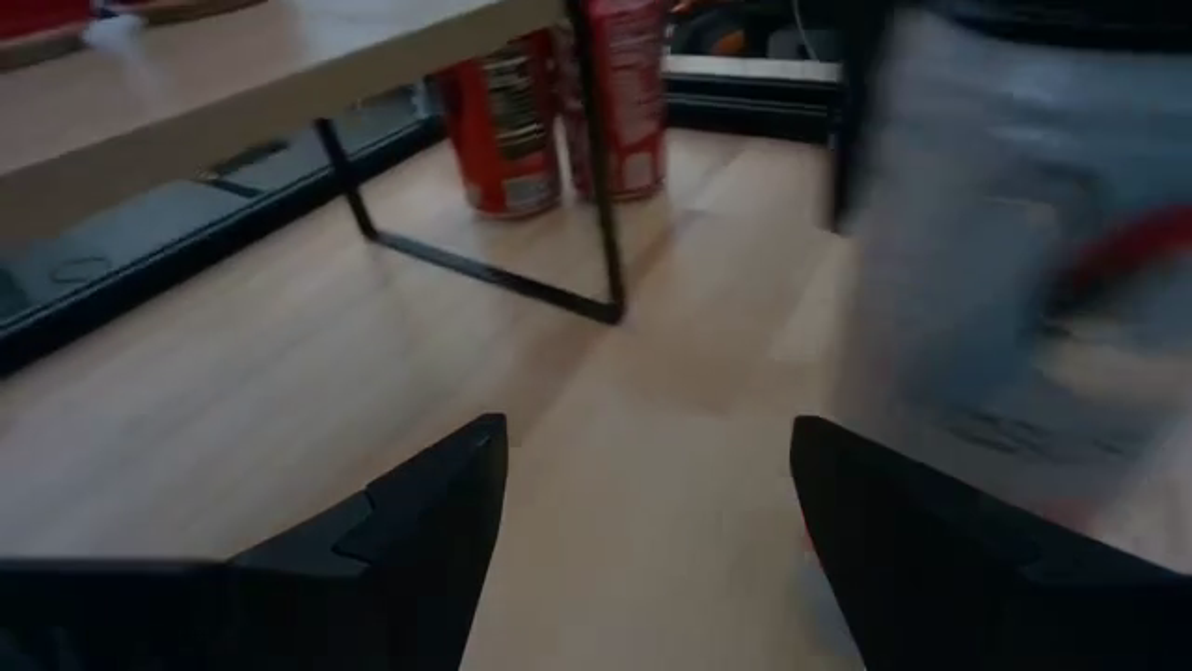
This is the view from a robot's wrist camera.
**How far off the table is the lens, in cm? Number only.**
17.5

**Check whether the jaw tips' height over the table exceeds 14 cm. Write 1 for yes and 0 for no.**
0

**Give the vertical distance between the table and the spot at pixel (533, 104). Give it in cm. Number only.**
6.9

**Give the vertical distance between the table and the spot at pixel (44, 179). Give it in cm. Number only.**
14.1

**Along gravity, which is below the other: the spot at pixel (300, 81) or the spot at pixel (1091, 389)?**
spot at pixel (1091, 389)

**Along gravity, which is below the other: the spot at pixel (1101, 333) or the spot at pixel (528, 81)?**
spot at pixel (528, 81)

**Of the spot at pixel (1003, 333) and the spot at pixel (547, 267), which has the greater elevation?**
spot at pixel (1003, 333)

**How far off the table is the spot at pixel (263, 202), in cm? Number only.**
1.7

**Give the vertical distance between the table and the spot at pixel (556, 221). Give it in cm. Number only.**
0.0

